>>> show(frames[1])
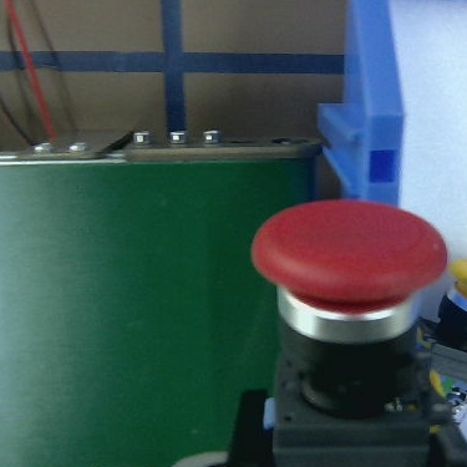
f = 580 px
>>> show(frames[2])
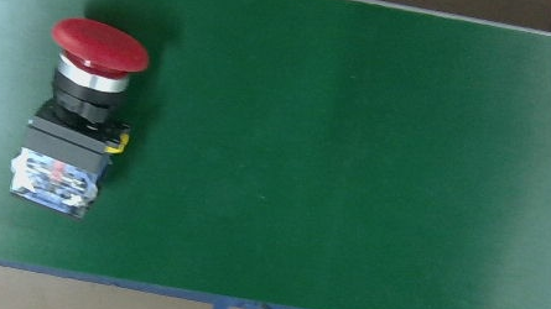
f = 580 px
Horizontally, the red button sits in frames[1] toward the right.
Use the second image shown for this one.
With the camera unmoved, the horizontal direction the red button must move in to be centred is right.
